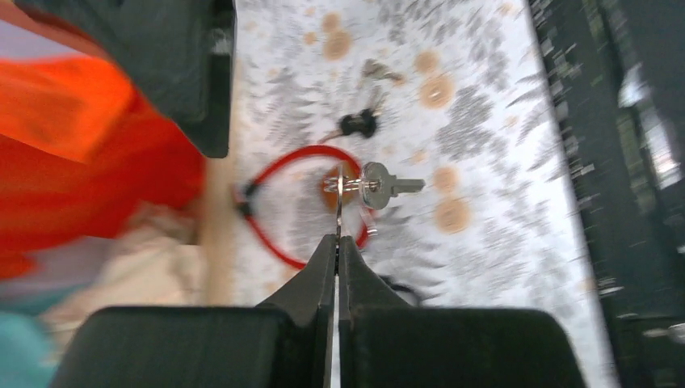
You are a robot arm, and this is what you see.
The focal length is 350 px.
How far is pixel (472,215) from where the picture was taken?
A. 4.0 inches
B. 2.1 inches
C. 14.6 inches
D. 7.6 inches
C.
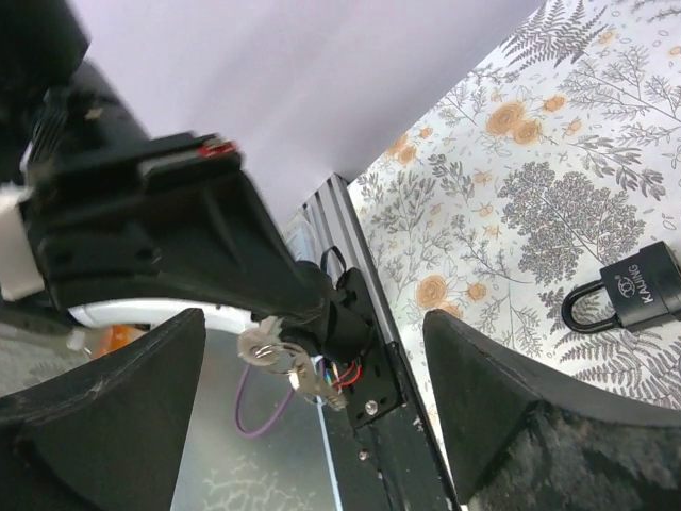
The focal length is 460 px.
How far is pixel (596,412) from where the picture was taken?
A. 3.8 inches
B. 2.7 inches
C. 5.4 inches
B.
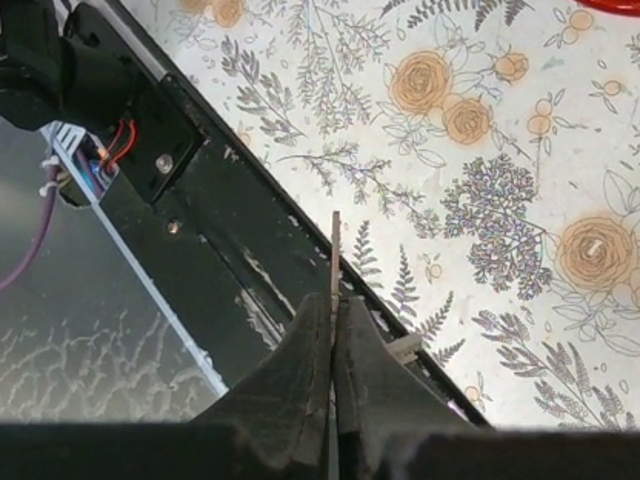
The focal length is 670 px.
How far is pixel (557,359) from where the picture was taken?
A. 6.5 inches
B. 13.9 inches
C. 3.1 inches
B.
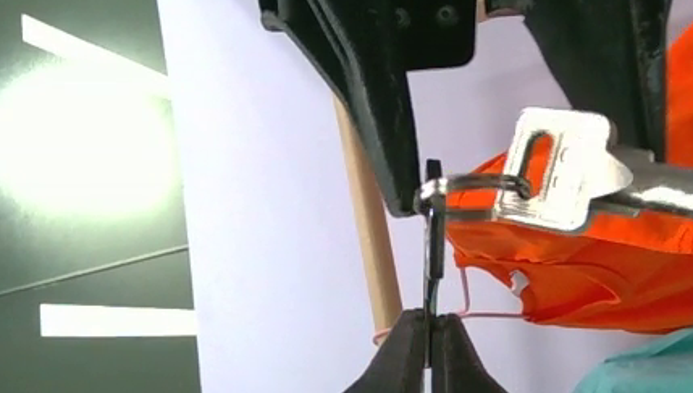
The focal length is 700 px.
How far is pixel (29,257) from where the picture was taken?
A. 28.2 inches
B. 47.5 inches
B.
